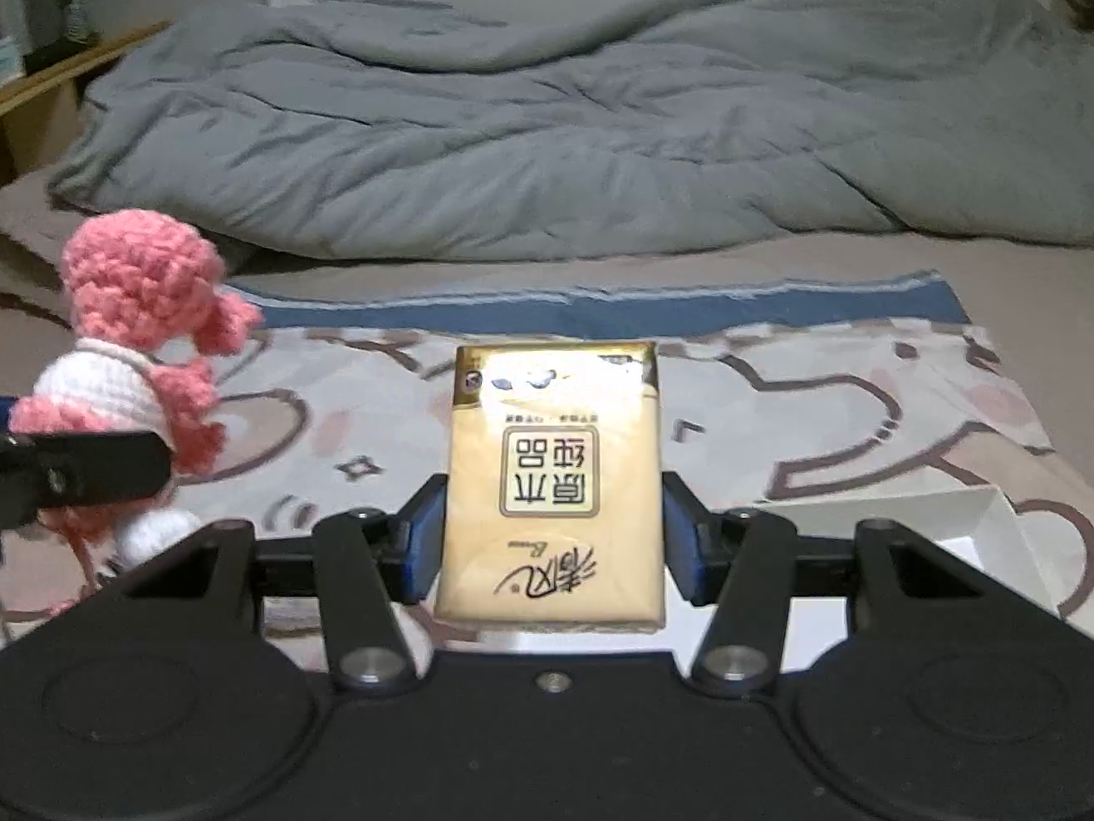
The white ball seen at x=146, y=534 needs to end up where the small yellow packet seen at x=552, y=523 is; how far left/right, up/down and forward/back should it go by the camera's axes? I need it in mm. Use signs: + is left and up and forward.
-101, 11, -1
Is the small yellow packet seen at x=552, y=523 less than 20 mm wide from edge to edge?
no
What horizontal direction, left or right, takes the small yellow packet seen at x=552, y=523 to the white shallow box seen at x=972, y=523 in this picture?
right
